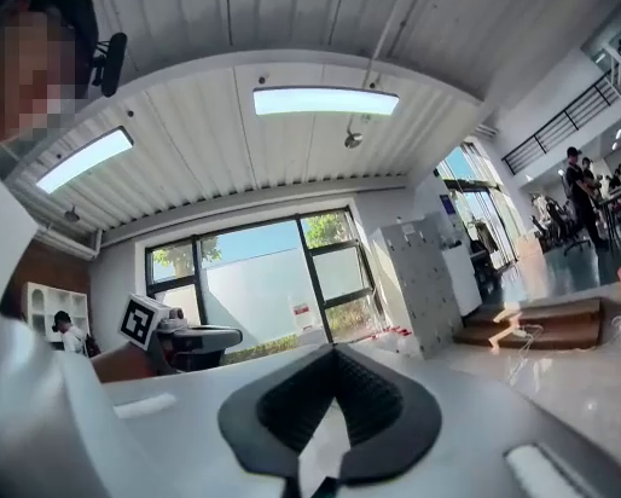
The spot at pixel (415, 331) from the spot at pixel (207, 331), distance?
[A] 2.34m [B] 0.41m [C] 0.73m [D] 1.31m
A
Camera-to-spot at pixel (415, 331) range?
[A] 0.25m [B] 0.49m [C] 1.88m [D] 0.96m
C
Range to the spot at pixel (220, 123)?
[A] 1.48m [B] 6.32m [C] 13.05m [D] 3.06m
A
